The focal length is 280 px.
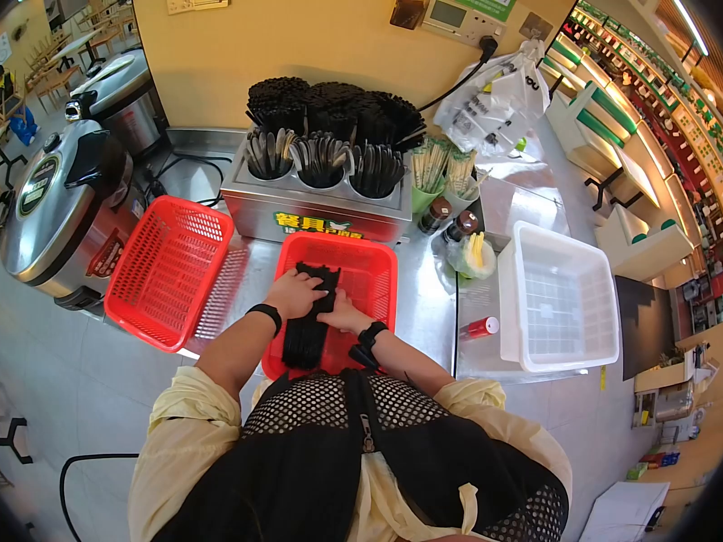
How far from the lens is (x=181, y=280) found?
0.622 metres

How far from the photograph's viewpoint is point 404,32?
0.410m

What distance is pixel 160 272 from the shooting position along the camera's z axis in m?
0.613

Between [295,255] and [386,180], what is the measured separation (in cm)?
28.5

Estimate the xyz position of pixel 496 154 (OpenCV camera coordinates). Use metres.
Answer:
(0.361, -0.302, 0.629)

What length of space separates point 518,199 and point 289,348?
5.405 metres

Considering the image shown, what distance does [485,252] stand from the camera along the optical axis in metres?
0.753

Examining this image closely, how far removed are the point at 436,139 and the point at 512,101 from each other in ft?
0.814

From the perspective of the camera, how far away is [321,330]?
2.116 ft

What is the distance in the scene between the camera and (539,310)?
2.663 feet

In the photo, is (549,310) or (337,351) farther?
(549,310)

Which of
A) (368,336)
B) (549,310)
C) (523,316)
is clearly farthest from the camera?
(549,310)

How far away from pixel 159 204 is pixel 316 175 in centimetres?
44.7

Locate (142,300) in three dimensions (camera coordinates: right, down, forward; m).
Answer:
(-0.588, 0.090, 0.574)

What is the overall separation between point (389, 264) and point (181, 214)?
0.553m

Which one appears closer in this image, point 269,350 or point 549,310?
point 269,350

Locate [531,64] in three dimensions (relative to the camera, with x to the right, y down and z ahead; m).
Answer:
(0.388, -0.447, 0.398)

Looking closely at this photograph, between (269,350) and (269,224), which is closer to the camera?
(269,350)

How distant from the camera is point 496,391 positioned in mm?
339

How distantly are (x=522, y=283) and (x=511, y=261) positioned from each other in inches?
3.41

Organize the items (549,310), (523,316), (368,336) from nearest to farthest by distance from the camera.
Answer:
(368,336) → (523,316) → (549,310)

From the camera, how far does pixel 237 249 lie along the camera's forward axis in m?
0.743

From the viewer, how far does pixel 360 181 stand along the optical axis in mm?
596
